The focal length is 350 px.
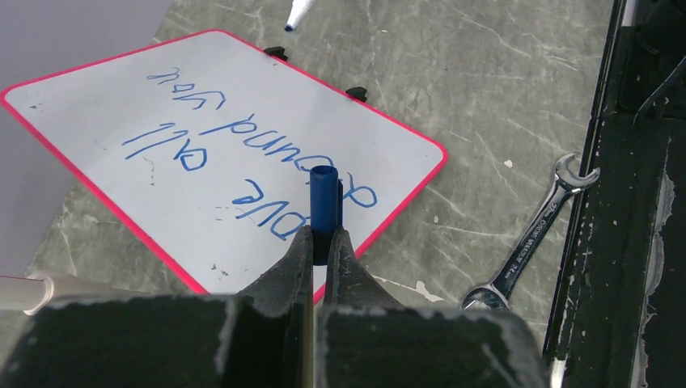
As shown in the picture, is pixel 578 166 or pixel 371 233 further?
pixel 578 166

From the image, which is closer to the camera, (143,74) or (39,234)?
(143,74)

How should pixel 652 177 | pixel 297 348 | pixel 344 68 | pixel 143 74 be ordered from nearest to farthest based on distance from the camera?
pixel 297 348, pixel 652 177, pixel 143 74, pixel 344 68

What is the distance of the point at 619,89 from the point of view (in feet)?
1.299

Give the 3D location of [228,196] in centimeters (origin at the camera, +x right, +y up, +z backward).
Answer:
(-10.3, -0.1, -31.6)

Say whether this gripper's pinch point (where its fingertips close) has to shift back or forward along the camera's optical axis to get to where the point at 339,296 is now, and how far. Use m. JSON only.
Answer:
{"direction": "back", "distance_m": 0.068}

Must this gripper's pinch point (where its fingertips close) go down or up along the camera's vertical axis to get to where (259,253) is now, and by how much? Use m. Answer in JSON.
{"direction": "down", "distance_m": 0.028}

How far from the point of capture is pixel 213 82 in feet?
1.448

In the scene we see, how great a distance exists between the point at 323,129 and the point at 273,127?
5.6 centimetres

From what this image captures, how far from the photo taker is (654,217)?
348mm

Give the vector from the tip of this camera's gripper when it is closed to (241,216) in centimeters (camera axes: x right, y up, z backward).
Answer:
(-8.1, 0.0, -15.4)

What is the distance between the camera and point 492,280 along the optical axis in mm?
370

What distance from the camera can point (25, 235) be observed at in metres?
0.532

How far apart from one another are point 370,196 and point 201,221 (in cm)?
15.5

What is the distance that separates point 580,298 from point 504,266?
7.5 centimetres

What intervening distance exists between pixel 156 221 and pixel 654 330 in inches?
17.87

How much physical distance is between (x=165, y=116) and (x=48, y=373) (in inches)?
15.87

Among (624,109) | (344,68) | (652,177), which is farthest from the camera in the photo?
(344,68)

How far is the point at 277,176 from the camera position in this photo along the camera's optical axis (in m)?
0.341

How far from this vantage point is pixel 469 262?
38.2cm

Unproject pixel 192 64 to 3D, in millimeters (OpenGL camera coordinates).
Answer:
(-200, 177, -465)

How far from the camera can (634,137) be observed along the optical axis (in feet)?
1.237

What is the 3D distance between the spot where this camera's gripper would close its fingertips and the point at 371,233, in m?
0.163

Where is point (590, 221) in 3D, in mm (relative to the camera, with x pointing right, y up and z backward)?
(261, -26, -363)

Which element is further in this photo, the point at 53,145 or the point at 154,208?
the point at 53,145

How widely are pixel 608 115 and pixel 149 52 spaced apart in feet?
1.908

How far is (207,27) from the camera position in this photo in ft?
1.995
